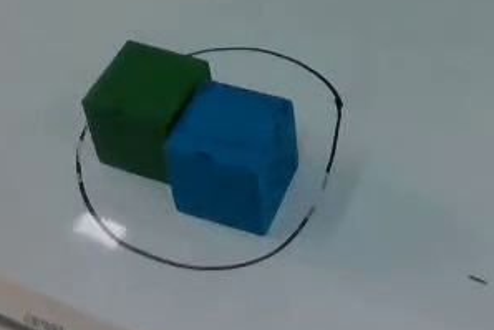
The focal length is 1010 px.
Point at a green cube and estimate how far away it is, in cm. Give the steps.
Pixel: (145, 100)
Edges: (114, 166), (163, 50)
Span in the image = √((163 - 114)² + (166 - 50)²) = 126 px
Physical span ≈ 6.6 cm
Distance from the camera = focal length × physical span / span in the image = 1010 × 6.6 / 126 = 52.9 cm
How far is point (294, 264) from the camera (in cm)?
48.7
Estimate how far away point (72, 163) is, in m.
0.547
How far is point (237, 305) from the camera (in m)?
0.471
